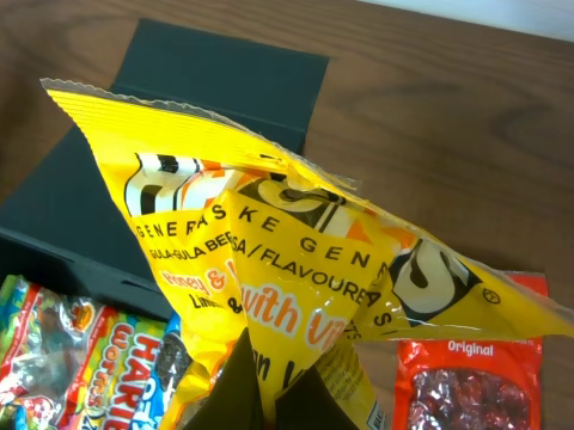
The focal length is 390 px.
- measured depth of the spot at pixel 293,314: 3.1 inches
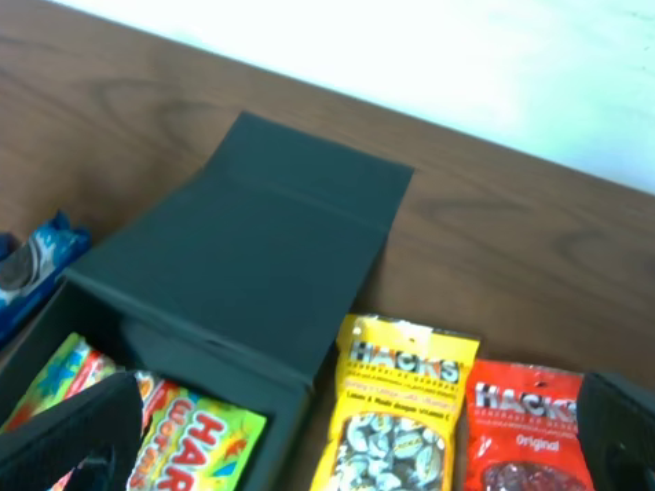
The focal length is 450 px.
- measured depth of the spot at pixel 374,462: 12.7 inches
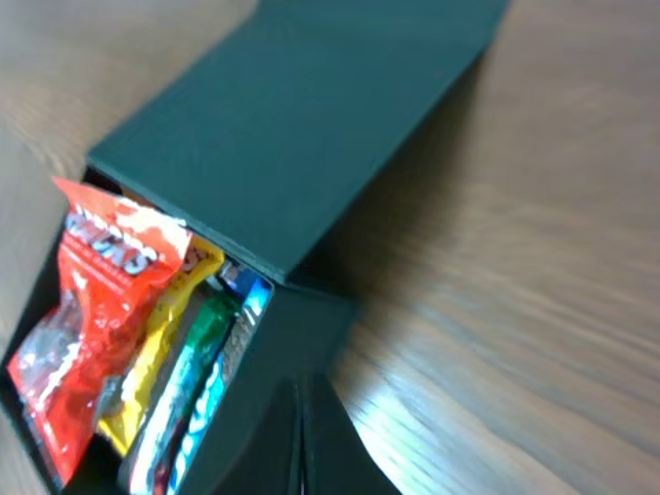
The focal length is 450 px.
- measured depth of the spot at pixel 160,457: 9.8 inches
